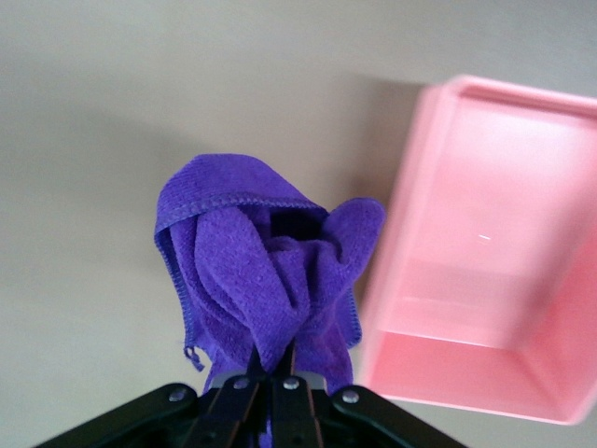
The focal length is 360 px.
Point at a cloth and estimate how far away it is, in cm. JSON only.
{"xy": [264, 265], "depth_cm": 18.5}
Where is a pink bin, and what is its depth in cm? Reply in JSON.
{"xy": [479, 313], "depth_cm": 44.6}
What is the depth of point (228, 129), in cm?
37.5
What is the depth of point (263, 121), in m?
0.37
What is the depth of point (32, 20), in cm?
34.3
